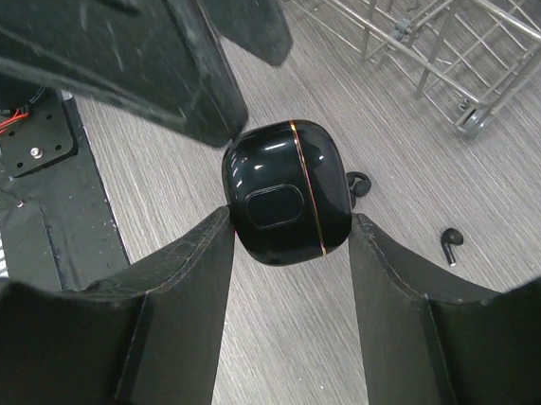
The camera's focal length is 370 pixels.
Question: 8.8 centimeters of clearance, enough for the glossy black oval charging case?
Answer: yes

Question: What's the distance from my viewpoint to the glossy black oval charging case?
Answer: 13 centimeters

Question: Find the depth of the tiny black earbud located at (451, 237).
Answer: 32 centimeters

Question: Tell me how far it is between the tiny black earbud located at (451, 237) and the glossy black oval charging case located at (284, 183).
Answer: 24 centimeters

